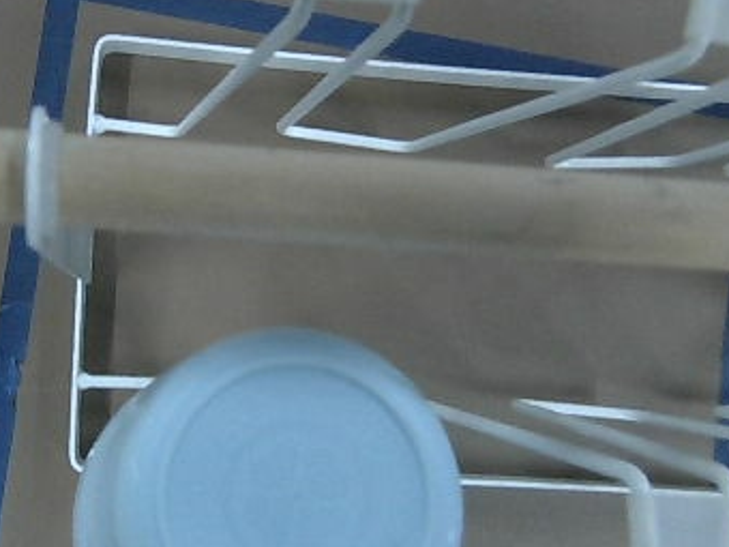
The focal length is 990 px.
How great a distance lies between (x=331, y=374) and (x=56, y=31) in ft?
0.623

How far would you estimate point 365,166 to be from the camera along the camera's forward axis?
5.64 inches

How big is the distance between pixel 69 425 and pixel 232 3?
14.2 cm

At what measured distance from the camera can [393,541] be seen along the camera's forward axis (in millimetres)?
157

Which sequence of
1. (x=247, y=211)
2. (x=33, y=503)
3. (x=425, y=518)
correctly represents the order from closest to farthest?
1. (x=247, y=211)
2. (x=425, y=518)
3. (x=33, y=503)

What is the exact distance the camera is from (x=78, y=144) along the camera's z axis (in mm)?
134

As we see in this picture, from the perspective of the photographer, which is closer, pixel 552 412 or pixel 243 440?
pixel 243 440

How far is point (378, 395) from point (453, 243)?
31mm

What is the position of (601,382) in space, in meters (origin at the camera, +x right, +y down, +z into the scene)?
(0.076, 0.036, 0.332)

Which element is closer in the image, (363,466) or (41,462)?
(363,466)

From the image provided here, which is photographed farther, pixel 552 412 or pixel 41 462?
pixel 552 412

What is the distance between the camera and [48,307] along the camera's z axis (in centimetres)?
29.7

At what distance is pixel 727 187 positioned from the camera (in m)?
0.157

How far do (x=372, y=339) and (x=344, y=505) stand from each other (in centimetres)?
16.0

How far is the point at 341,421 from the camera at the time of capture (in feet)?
0.527

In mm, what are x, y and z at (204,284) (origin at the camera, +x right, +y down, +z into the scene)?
(-50, 3, 307)

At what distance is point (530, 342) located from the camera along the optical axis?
327 mm

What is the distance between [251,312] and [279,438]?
15.4cm

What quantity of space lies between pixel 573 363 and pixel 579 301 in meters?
0.020

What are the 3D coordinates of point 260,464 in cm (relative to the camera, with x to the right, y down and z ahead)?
(-1.6, 3.0, 15.6)

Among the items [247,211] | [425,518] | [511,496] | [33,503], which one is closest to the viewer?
[247,211]

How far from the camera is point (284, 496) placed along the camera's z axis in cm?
15.5

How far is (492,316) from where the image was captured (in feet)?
1.066
